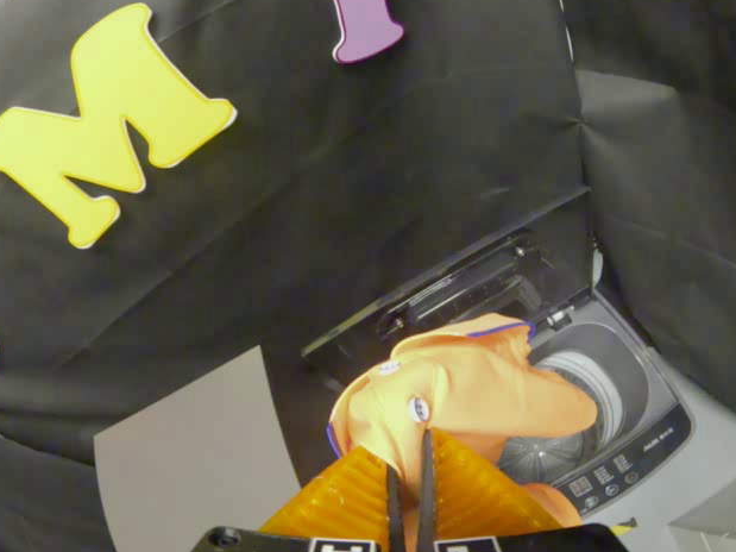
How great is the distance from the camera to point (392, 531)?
77 mm

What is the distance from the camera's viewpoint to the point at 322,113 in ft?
1.92

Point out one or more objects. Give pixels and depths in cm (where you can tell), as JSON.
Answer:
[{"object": "grey top-loading washing machine", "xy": [654, 421], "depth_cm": 34.9}, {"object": "orange cloth garment", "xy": [452, 397]}]

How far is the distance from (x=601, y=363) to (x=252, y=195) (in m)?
0.65

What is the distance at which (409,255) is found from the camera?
2.950ft

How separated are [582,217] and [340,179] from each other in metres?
0.45

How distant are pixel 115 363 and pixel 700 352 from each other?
4.600 ft

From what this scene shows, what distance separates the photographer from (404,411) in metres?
0.13

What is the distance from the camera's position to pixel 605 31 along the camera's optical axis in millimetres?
420

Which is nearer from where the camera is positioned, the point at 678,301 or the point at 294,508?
the point at 294,508

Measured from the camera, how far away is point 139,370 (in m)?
0.73

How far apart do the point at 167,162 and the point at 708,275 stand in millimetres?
1024

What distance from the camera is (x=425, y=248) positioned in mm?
899

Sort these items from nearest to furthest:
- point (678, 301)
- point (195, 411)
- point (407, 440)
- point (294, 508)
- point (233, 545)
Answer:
point (233, 545)
point (294, 508)
point (407, 440)
point (195, 411)
point (678, 301)

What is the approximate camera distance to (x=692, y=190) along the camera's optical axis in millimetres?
492

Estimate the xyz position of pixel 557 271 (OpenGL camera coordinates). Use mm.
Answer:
(231, 7, -432)

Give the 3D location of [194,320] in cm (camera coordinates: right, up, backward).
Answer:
(-36.2, -10.2, -73.2)

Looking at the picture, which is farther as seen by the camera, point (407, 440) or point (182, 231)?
point (182, 231)
